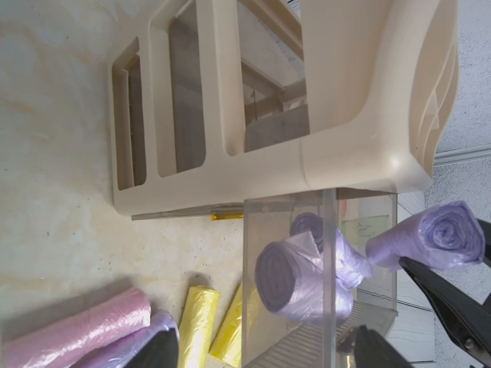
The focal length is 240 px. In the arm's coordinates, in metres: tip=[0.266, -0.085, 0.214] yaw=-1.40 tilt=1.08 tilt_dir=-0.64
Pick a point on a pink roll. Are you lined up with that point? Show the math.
Pink roll: pixel (40, 354)
Going straight down, the gripper lands at: (79, 288)
Offset right in the picture ~ -0.027 m
Offset up in the picture ~ -0.037 m
Picture right, in the arm's axes = (cos(yaw), sin(yaw)) = (cos(-1.40), sin(-1.40)) = (0.170, -0.985)
Picture up, in the arm's axes = (-sin(yaw), cos(yaw)) = (0.985, 0.170)
Move = offset right * picture right + offset up * picture up = -0.027 * (0.170, -0.985) + (-0.037) * (0.985, 0.170) = (-0.041, 0.020) m
New position = tip + move = (0.266, -0.085) + (-0.041, 0.020) = (0.225, -0.065) m
Distance to move = sqrt((-0.041)**2 + 0.020**2) = 0.046 m
Lined up (within 0.02 m)? 0.046 >= 0.02, so no
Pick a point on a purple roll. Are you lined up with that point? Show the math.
Purple roll: pixel (441, 238)
Going straight down, the gripper lands at: (79, 288)
Offset right in the picture ~ 0.087 m
Offset up in the picture ~ 0.037 m
Picture right, in the arm's axes = (cos(yaw), sin(yaw)) = (cos(-1.40), sin(-1.40)) = (0.170, -0.985)
Picture up, in the arm's axes = (-sin(yaw), cos(yaw)) = (0.985, 0.170)
Move = offset right * picture right + offset up * picture up = 0.087 * (0.170, -0.985) + 0.037 * (0.985, 0.170) = (0.051, -0.079) m
New position = tip + move = (0.266, -0.085) + (0.051, -0.079) = (0.317, -0.164) m
Distance to move = sqrt(0.051**2 + (-0.079)**2) = 0.094 m
Lined up (within 0.02 m)? 0.094 >= 0.02, so no
